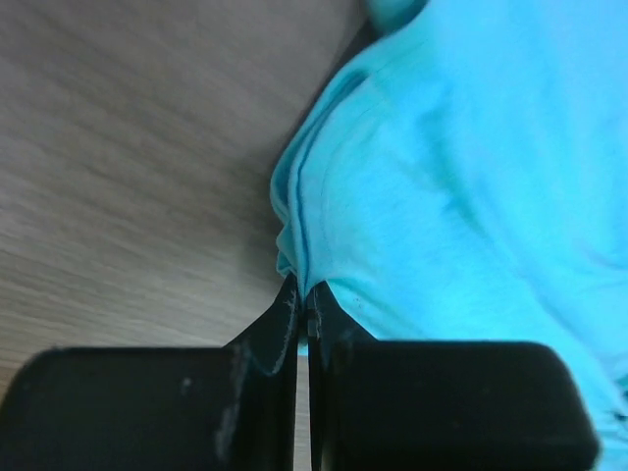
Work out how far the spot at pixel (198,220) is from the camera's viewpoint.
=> Approximately 0.153 meters
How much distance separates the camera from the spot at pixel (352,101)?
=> Approximately 0.159 meters
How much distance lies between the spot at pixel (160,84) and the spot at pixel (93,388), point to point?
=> Approximately 0.125 meters
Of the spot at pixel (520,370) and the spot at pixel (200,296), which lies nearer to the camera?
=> The spot at pixel (520,370)
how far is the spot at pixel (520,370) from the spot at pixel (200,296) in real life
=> Approximately 0.148 meters
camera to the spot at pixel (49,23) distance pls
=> Approximately 0.115 meters
